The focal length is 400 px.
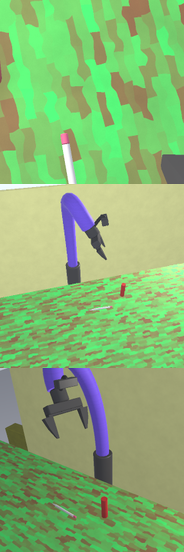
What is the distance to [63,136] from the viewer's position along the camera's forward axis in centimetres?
43.6

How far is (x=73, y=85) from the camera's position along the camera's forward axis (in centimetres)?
45.9

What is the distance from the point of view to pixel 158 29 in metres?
0.49

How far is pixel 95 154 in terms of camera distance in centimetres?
44.7

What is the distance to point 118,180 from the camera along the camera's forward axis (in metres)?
0.45
